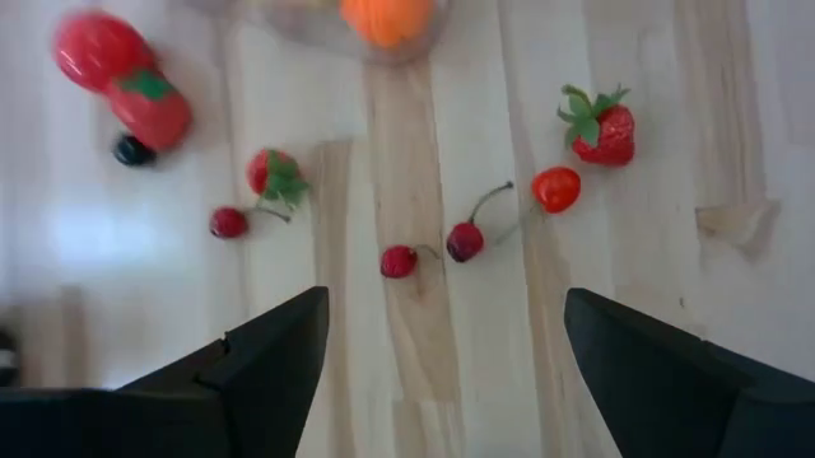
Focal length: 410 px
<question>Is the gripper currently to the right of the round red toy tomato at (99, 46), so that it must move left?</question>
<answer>Yes.</answer>
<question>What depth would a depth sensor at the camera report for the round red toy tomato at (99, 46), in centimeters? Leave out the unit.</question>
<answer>26.7</answer>
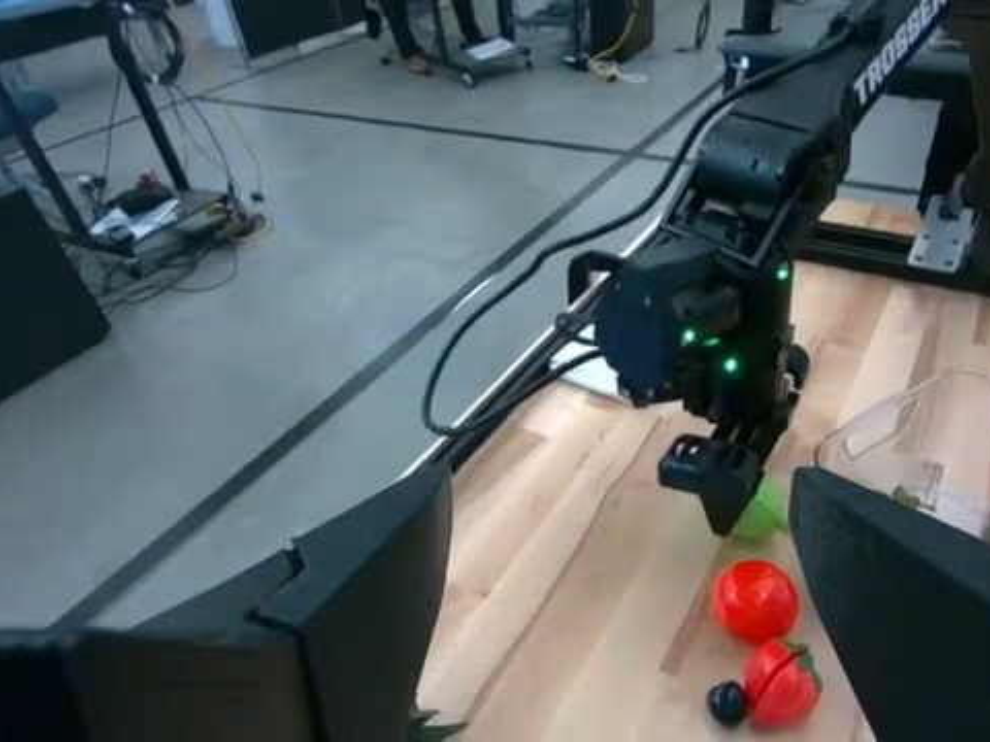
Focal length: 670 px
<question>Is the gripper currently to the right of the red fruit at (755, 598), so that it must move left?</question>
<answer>No.</answer>
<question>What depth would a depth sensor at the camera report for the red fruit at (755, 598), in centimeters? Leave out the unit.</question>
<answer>40.2</answer>
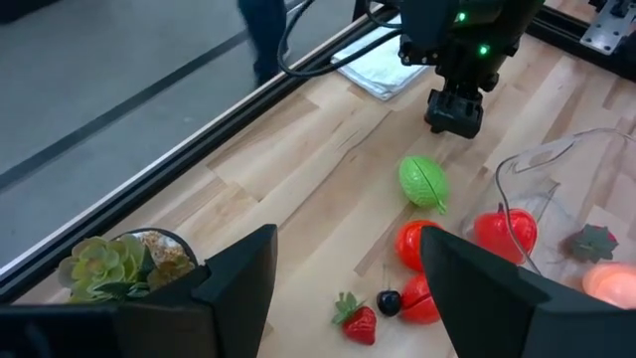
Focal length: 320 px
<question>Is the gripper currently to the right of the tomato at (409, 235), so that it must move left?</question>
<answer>No.</answer>
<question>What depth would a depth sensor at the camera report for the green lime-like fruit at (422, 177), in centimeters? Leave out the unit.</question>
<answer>35.3</answer>
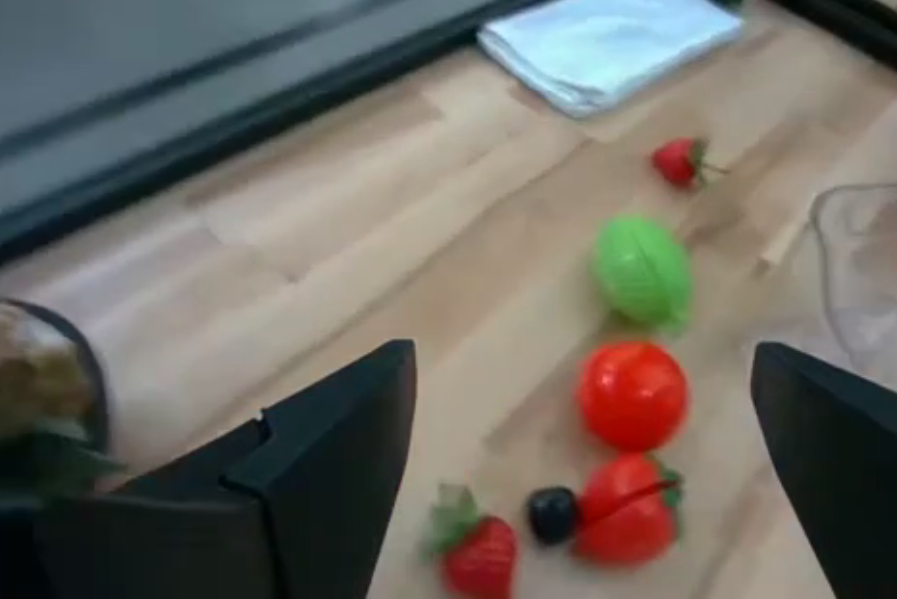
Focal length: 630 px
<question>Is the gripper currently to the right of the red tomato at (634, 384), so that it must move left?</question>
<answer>No.</answer>
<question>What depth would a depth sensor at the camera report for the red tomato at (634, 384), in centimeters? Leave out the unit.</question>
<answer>28.8</answer>
